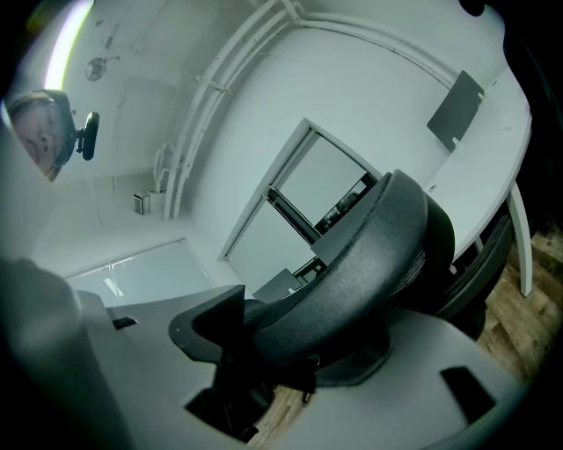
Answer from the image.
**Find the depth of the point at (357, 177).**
3.2 feet

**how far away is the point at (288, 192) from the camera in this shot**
4.3 feet

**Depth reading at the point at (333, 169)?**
3.5 feet

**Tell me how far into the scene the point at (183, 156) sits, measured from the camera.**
4.7 feet

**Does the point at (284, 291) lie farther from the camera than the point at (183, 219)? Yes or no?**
No

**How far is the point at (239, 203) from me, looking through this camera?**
4.7 feet

